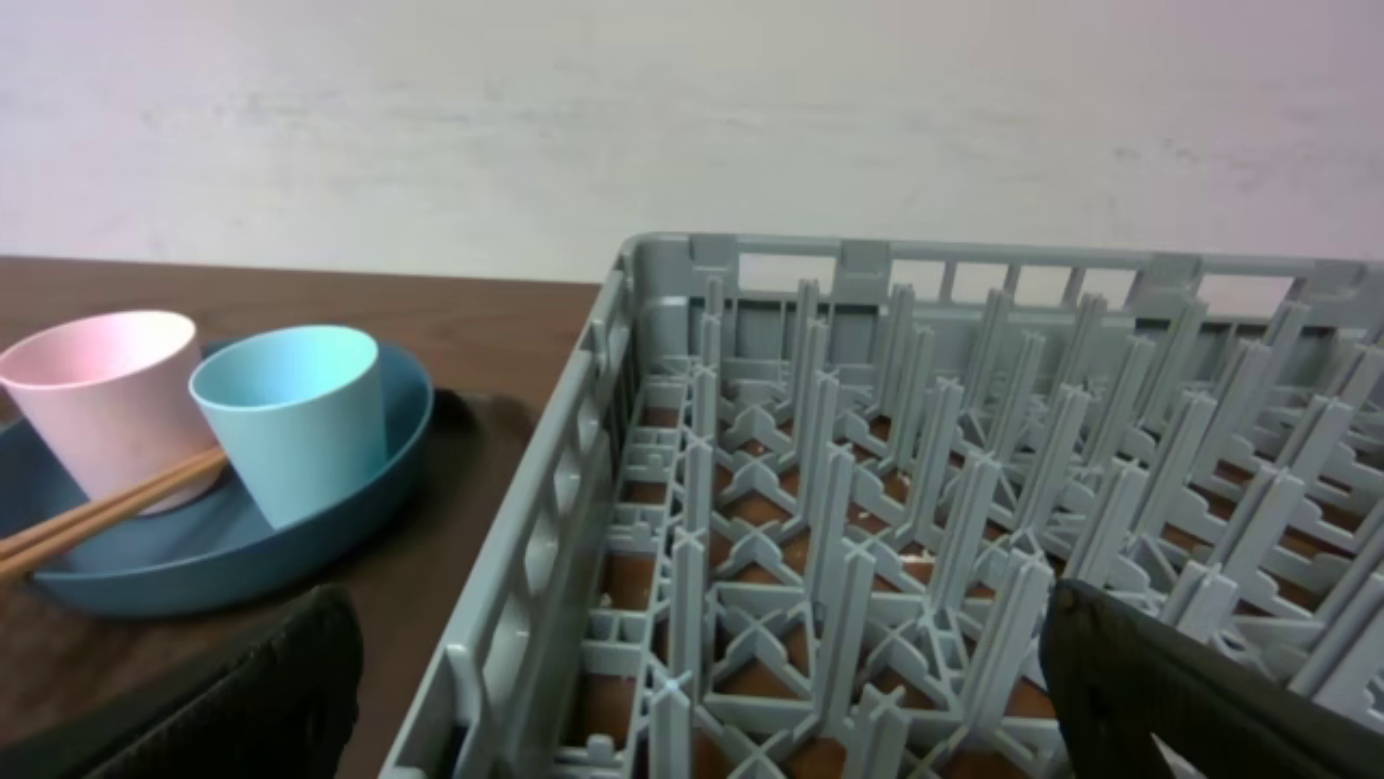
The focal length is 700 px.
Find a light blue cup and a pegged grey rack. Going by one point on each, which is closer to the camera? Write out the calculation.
Light blue cup: at (271, 420), depth: about 28.1 cm
Pegged grey rack: at (675, 585), depth: about 24.6 cm
Comparison: 24.6 < 28.1
Closer to the camera: pegged grey rack
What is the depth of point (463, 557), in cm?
33.3
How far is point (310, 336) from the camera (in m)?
0.335
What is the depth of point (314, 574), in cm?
32.1
